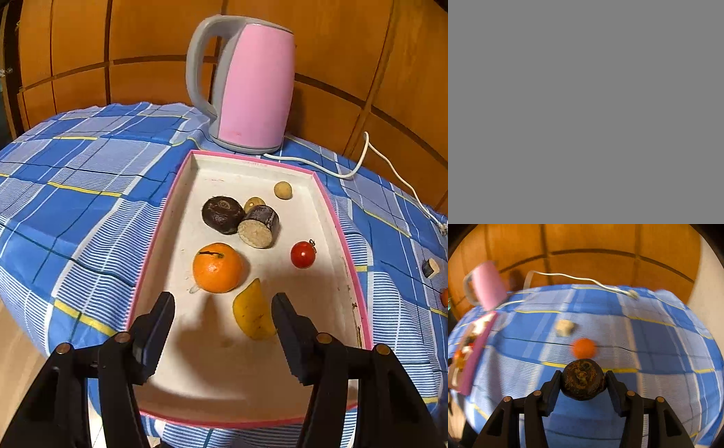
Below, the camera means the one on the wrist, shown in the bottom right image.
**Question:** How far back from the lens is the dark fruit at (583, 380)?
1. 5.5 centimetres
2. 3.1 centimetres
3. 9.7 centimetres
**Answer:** 3

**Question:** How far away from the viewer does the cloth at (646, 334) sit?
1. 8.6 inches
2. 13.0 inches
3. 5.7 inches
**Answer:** 1

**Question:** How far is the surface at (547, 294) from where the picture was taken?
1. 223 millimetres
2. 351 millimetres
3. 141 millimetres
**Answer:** 2

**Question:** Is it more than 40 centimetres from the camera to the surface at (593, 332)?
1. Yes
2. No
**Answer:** 2

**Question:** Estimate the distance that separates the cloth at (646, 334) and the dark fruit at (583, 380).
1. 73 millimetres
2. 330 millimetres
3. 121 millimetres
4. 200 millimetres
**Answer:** 4

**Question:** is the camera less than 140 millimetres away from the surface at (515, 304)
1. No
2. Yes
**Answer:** 1

